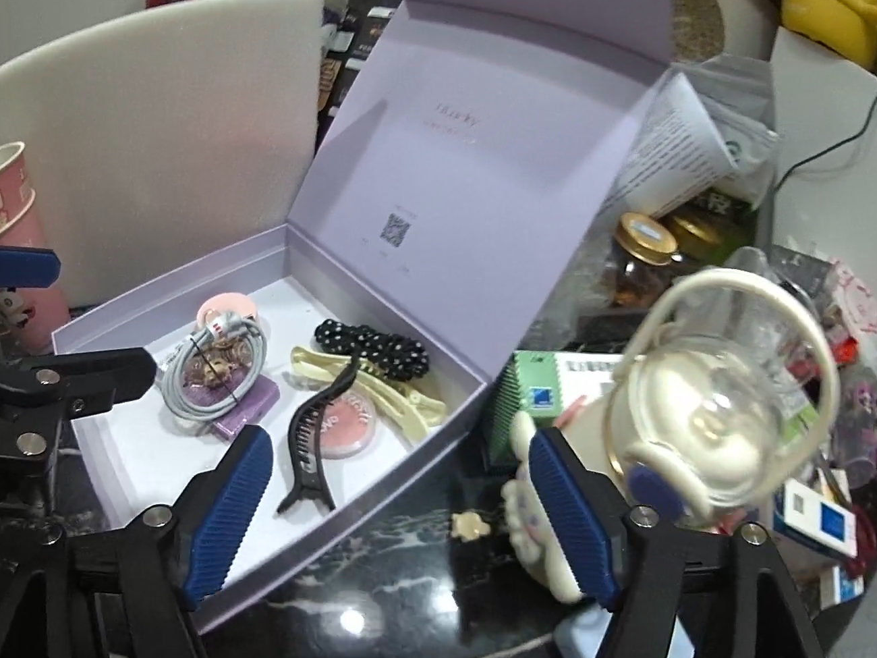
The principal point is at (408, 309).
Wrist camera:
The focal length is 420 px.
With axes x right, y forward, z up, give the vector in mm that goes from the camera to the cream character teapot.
[114, 117, -36]
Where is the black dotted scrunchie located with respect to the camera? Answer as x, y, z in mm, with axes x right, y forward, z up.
[-17, 281, -23]
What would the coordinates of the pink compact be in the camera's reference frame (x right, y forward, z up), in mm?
[-33, 264, -71]
